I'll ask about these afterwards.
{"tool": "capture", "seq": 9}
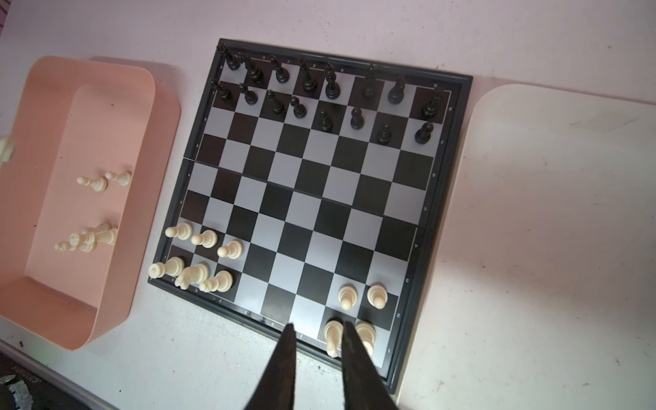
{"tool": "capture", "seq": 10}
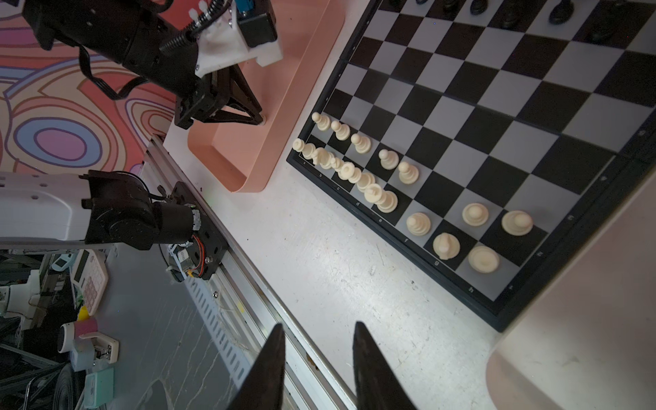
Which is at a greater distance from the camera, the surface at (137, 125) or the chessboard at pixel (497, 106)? surface at (137, 125)
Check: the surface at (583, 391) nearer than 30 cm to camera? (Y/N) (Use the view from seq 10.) Y
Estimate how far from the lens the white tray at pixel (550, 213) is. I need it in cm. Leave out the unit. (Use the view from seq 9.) 18.6
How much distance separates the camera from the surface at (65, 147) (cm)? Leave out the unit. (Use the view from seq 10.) 48.0
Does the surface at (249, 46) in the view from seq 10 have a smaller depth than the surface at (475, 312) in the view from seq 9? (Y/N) N
